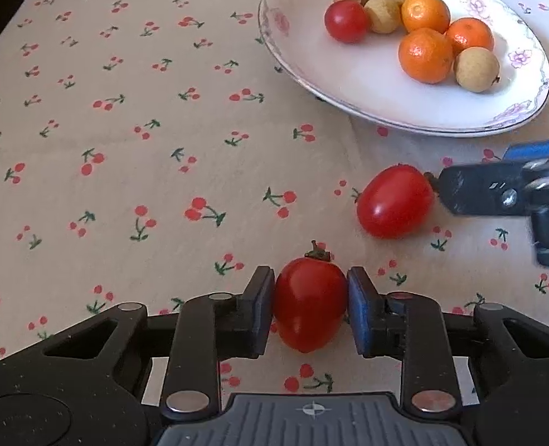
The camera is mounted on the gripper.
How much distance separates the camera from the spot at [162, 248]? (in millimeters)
184

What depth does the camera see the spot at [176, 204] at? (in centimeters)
19.5

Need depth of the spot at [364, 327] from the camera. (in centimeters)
10.5

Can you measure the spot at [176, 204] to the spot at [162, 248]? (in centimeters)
2.3

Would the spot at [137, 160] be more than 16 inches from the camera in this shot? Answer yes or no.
no

